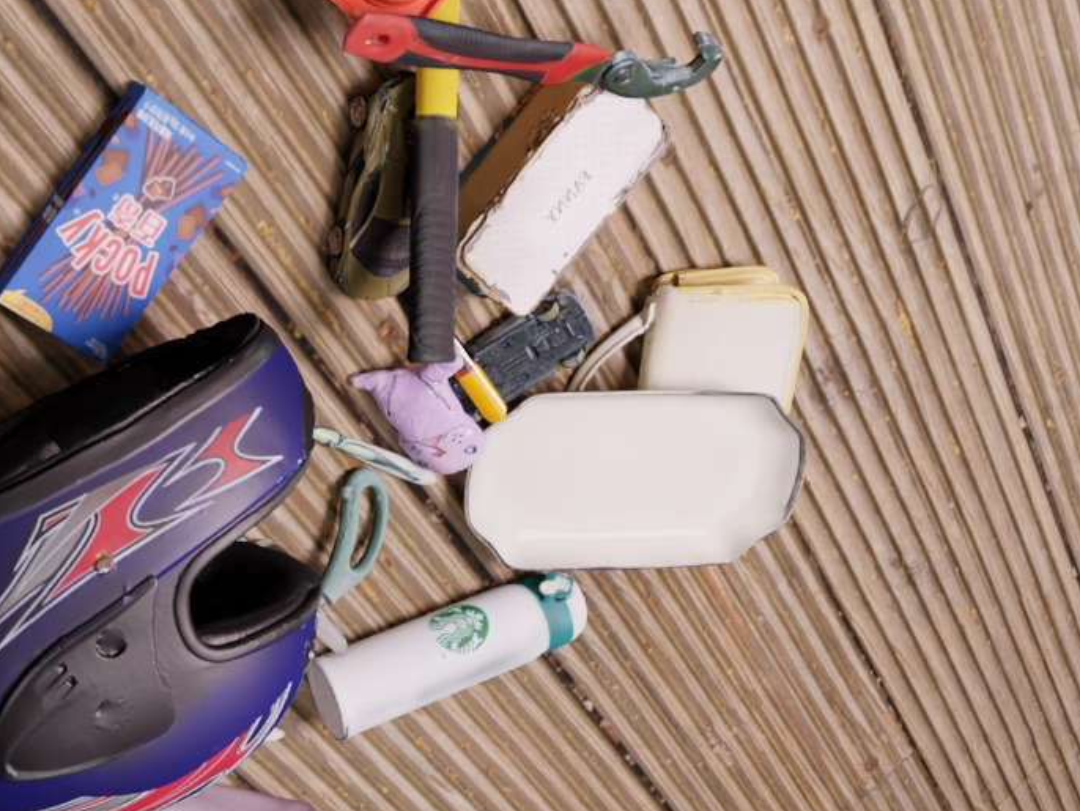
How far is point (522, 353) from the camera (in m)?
1.035
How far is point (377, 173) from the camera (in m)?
0.927
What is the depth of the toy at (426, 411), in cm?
103.4
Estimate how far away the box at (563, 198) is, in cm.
98.7
